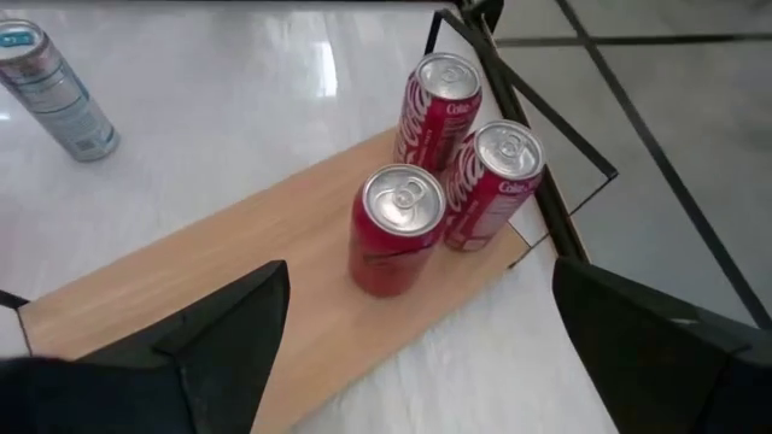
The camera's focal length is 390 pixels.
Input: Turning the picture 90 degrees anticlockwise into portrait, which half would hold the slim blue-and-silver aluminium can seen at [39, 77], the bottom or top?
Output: Bottom
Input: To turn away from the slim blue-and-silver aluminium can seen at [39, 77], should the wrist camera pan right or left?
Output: Right
